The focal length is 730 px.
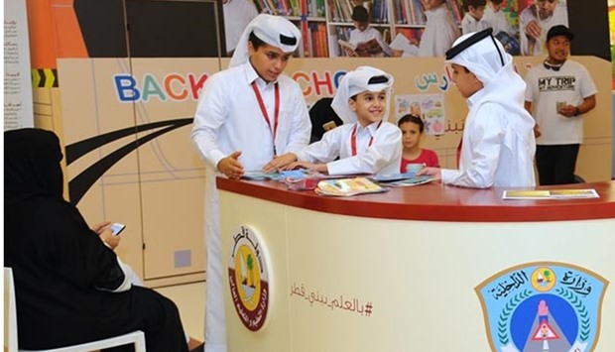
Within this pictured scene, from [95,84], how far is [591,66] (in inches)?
180

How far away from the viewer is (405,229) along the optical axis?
7.55 feet

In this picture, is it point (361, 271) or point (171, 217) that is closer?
point (361, 271)

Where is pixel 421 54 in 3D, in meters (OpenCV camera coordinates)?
(0.95, -1.02, 6.10)

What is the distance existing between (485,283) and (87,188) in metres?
3.39

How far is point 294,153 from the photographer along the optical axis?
349cm

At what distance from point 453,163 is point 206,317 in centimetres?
343

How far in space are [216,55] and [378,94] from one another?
85.5 inches

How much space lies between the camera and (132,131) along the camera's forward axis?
509 centimetres

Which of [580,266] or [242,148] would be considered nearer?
[580,266]

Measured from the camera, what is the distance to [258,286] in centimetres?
292

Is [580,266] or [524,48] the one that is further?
[524,48]

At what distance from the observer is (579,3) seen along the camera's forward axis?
6.82 meters

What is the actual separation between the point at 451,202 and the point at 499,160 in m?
0.53

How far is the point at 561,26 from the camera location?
19.7 feet

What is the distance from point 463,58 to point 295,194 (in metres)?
0.84

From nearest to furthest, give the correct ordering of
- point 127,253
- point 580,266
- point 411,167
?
1. point 580,266
2. point 411,167
3. point 127,253

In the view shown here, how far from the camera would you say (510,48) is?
648 cm

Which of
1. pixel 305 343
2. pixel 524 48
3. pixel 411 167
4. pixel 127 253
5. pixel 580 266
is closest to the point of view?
pixel 580 266

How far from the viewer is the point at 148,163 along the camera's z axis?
5.16 metres

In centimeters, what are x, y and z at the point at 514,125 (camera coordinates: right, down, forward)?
(77, -19, 272)

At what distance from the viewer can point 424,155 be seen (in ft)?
14.7

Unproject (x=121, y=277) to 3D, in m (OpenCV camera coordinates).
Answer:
(-0.70, 0.38, 2.74)
